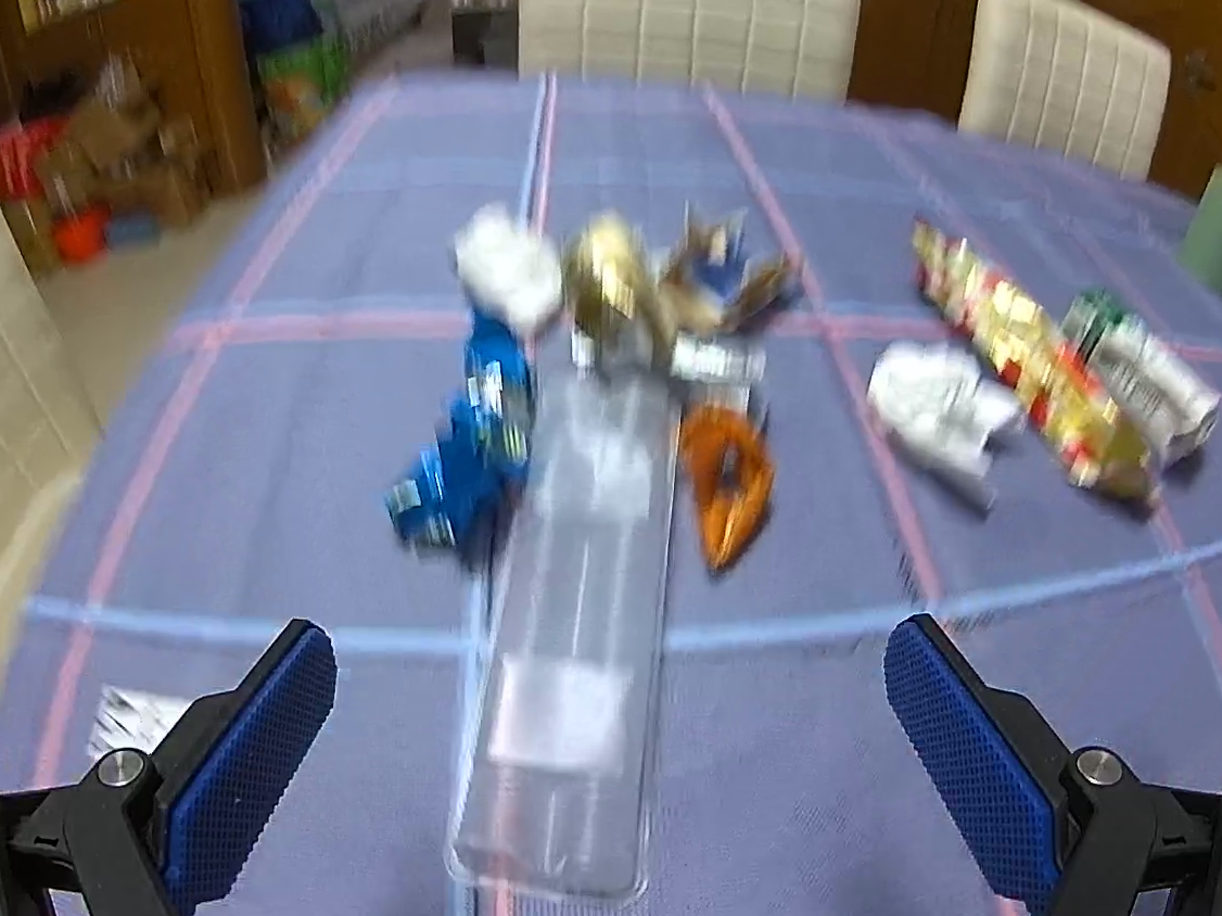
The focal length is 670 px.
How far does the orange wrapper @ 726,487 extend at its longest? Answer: The real-world length of the orange wrapper @ 726,487 comes to approximately 5.3 cm.
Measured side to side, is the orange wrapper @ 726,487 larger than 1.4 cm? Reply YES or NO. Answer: YES.
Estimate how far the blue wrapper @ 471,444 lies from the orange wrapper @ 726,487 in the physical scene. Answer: The real-world distance between the orange wrapper @ 726,487 and the blue wrapper @ 471,444 is approximately 8.9 cm.
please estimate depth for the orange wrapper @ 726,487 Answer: In this image, the depth of the orange wrapper @ 726,487 is roughly 23.3 cm.
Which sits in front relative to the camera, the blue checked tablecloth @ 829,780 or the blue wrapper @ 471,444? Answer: The blue checked tablecloth and the blue wrapper @ 471,444 differ in depth, and the closer of them is the blue checked tablecloth.
